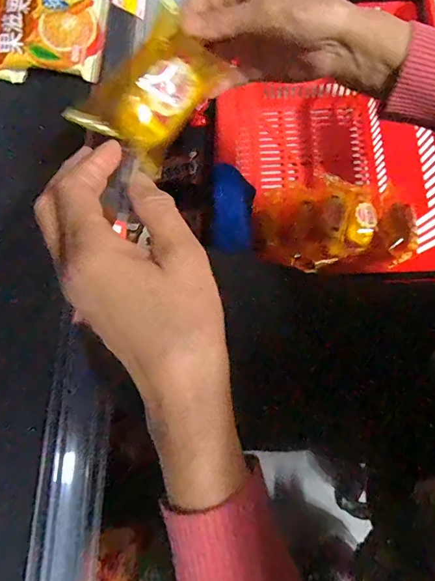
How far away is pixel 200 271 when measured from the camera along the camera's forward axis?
0.218 metres

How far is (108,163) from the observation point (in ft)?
0.786

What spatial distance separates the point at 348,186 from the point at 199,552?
50.8 cm

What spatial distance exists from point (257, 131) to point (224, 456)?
27.41 inches

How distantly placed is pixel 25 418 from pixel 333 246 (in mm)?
458

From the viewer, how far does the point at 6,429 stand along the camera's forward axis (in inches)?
19.49

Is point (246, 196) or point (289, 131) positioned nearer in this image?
point (246, 196)

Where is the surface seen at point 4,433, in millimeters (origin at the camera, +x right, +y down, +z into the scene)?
(-232, 153, 494)

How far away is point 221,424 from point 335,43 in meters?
0.268

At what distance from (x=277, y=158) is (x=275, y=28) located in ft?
1.654

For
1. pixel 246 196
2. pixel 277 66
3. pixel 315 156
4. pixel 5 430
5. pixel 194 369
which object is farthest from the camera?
pixel 315 156

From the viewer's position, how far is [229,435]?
0.218 metres

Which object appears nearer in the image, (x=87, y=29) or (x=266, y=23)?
(x=266, y=23)

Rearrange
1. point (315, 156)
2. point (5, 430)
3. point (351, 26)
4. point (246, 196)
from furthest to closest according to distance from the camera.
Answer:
point (315, 156), point (246, 196), point (5, 430), point (351, 26)

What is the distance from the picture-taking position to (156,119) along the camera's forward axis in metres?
0.279

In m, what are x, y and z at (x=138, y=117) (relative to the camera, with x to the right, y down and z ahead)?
(-0.055, -0.120, 0.276)

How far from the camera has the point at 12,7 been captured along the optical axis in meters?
0.366

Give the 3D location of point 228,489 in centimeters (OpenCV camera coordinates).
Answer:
(0.6, 9.5, 21.4)

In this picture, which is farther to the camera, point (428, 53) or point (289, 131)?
point (289, 131)

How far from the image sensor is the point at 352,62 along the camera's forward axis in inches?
11.16

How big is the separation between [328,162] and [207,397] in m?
0.661

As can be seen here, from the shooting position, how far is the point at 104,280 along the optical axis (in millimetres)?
201

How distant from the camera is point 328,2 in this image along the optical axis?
0.262 m
